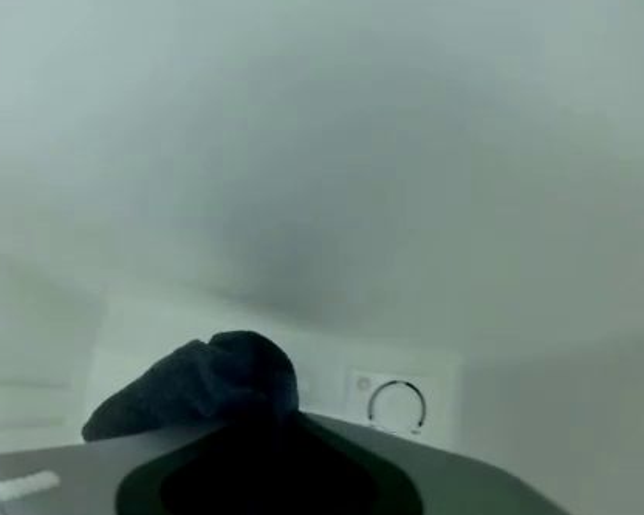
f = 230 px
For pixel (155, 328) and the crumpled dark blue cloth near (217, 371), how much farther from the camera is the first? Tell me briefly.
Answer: About 8.4 centimeters further away.
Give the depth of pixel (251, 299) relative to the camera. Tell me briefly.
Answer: 16.5 centimeters, roughly.
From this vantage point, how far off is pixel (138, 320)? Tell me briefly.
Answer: It's 17.4 centimeters away.
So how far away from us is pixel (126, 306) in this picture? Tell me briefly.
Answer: Roughly 17.5 centimeters.
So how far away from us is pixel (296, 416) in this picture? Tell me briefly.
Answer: Somewhere near 8.7 centimeters.
